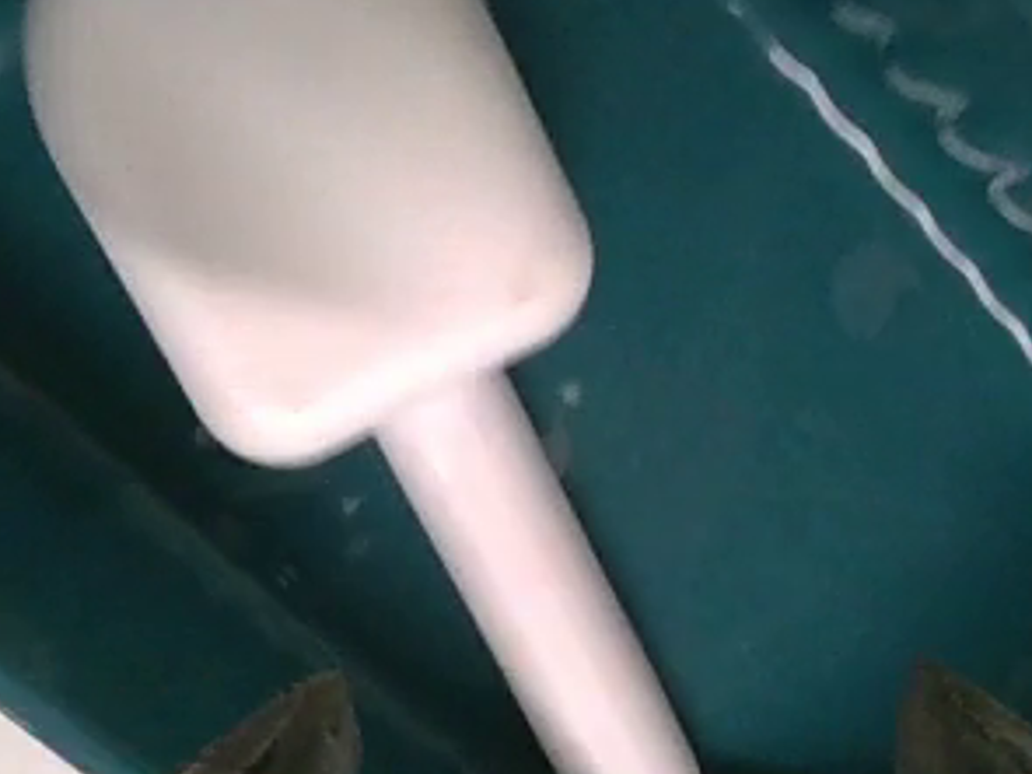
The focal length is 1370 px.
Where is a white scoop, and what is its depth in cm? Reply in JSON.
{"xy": [295, 134], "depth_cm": 18.3}
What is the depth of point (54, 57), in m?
0.178
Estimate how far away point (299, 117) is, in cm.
18.2
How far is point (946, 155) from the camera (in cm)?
23.3
